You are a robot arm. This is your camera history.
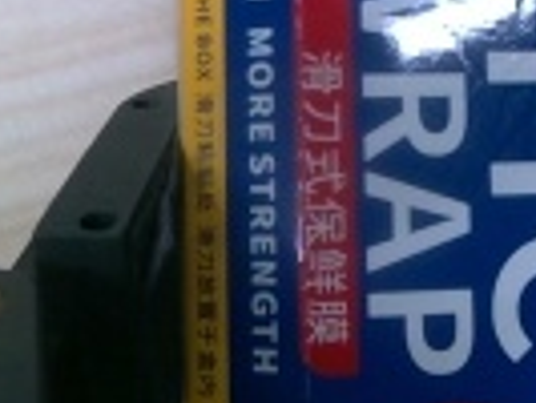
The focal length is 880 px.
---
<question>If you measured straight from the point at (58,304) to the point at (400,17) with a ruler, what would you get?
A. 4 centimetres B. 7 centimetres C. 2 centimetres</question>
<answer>A. 4 centimetres</answer>
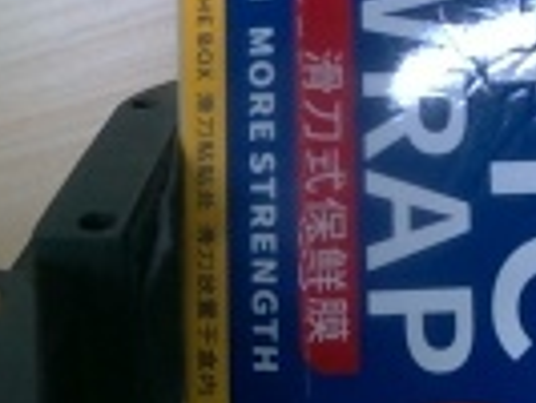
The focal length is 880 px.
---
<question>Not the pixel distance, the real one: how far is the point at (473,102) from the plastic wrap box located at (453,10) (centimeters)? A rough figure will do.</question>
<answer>1 centimetre</answer>
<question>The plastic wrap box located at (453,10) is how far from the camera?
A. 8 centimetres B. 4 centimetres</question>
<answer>A. 8 centimetres</answer>
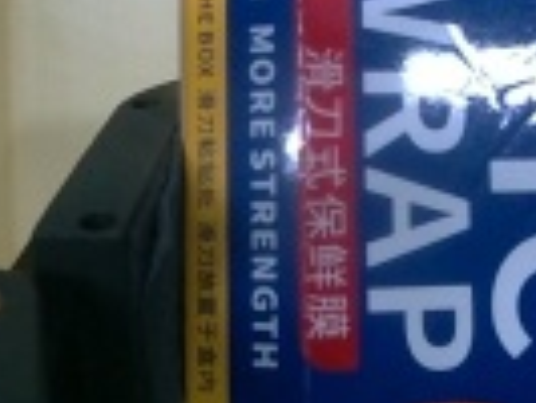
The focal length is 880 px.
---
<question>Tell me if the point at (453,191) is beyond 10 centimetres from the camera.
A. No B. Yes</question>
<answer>A. No</answer>
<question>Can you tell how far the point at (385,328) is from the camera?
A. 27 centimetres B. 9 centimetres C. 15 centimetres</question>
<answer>B. 9 centimetres</answer>
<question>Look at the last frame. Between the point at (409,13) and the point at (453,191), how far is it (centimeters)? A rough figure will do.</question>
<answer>2 centimetres</answer>
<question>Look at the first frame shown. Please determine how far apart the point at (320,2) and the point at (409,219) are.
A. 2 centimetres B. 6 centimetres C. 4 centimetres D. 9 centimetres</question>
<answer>A. 2 centimetres</answer>
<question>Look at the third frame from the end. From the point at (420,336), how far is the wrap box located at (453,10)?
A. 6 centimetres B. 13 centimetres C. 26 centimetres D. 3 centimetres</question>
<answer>D. 3 centimetres</answer>
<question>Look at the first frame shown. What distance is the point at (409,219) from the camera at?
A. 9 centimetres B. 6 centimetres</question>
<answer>A. 9 centimetres</answer>
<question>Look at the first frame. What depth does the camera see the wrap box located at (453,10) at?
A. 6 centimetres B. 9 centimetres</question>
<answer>B. 9 centimetres</answer>
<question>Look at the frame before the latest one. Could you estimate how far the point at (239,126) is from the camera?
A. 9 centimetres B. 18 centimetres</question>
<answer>A. 9 centimetres</answer>
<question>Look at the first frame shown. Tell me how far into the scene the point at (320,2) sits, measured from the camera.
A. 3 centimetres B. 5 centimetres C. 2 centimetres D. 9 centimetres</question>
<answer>D. 9 centimetres</answer>
